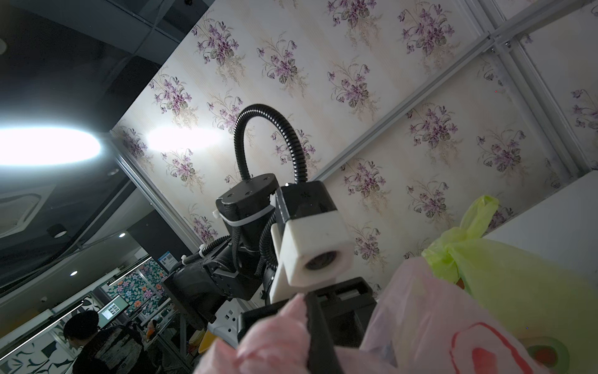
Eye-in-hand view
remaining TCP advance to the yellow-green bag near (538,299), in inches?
approximately 4 inches
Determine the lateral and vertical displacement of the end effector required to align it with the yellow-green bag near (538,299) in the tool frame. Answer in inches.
11 inches to the right / 6 inches down
